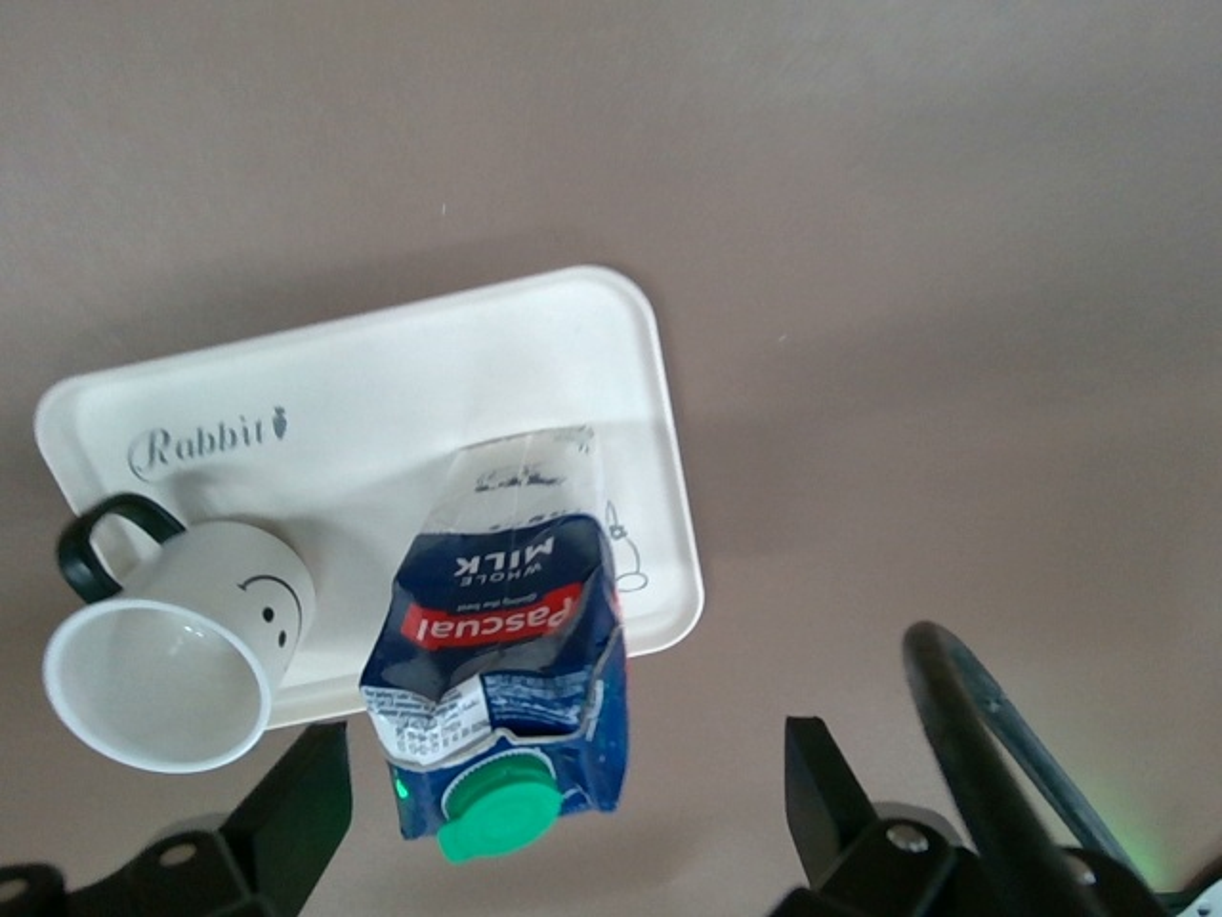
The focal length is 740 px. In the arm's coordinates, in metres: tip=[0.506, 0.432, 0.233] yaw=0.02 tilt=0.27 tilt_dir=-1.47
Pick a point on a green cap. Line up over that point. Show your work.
Green cap: at (503, 807)
Spot straight below the gripper: (577, 408)
Gap right in the image ~ -0.020 m
Gap up in the image ~ -0.048 m
Image right, in the arm's axes = (cos(yaw), sin(yaw)) = (cos(0.02), sin(0.02)) = (1.000, 0.020)
Image up, in the arm's axes = (-sin(yaw), cos(yaw)) = (-0.020, 1.000)
Move = gap right * image right + gap up * image up = -0.020 * (1.000, 0.020) + (-0.048) * (-0.020, 1.000) = (-0.019, -0.048) m
Goal = tip + move = (0.506, 0.432) + (-0.019, -0.048) = (0.487, 0.384) m
Distance to move = sqrt((-0.019)**2 + (-0.048)**2) = 0.052 m
Lined up before the move (within 0.02 m)? 0.052 >= 0.02, so no
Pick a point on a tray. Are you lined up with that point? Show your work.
Tray: at (316, 434)
Spot straight below the gripper: (577, 408)
Gap right in the image ~ -0.133 m
Gap up in the image ~ -0.009 m
Image right, in the arm's axes = (cos(yaw), sin(yaw)) = (cos(0.02), sin(0.02)) = (1.000, 0.020)
Image up, in the arm's axes = (-sin(yaw), cos(yaw)) = (-0.020, 1.000)
Move = gap right * image right + gap up * image up = -0.133 * (1.000, 0.020) + (-0.009) * (-0.020, 1.000) = (-0.133, -0.012) m
Goal = tip + move = (0.506, 0.432) + (-0.133, -0.012) = (0.373, 0.420) m
Distance to move = sqrt((-0.133)**2 + (-0.012)**2) = 0.134 m
Lined up (within 0.02 m)? 0.134 >= 0.02, so no
